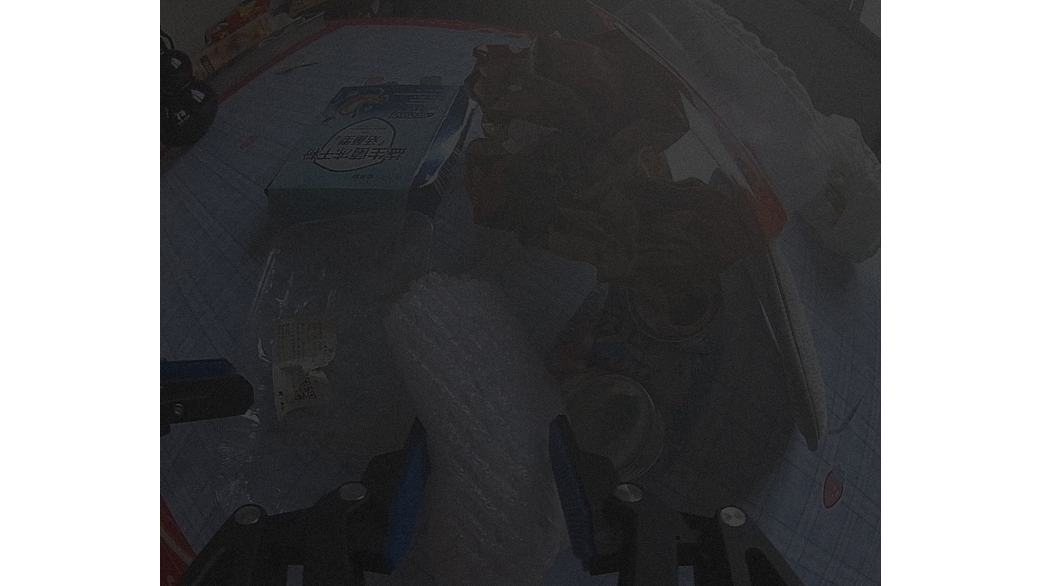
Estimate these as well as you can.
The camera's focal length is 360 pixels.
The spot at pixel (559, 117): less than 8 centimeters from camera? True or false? false
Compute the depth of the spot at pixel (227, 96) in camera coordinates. about 39.4 centimeters
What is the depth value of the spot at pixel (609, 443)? about 14.5 centimeters
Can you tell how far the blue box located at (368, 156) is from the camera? about 21.5 centimeters
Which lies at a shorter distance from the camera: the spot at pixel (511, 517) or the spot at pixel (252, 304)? the spot at pixel (511, 517)
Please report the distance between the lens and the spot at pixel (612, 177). about 13.5 centimeters
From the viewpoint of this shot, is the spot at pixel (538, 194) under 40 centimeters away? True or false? true
